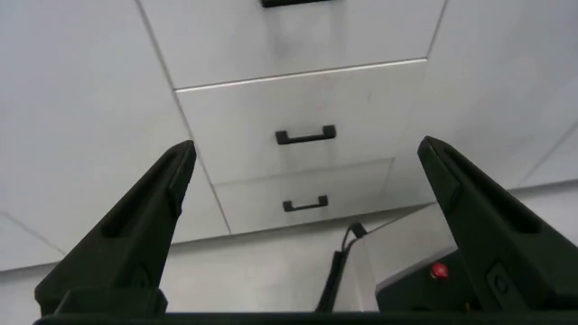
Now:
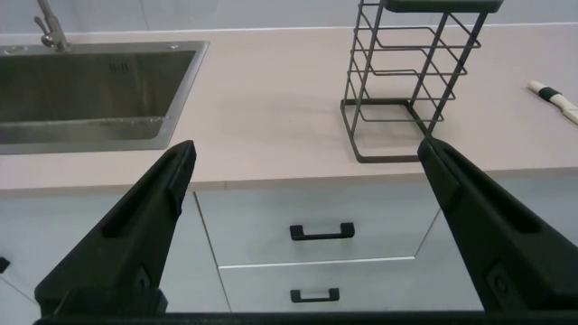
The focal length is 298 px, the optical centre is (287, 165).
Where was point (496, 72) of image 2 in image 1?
out of view
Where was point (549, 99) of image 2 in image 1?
out of view
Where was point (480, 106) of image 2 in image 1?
out of view
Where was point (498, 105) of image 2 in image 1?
out of view
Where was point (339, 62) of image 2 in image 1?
out of view
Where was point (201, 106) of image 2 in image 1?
out of view
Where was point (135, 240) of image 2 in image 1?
on the gripper
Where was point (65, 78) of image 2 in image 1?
out of view
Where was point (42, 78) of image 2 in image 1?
out of view
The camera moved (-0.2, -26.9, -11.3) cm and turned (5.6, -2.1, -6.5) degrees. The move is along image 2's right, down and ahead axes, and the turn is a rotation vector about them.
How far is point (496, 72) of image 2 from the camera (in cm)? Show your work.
Same point in image 1: out of view, so can't triangulate
Depth: about 62.6 cm
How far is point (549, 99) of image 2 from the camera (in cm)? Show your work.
Same point in image 1: out of view, so can't triangulate
Depth: about 52.0 cm
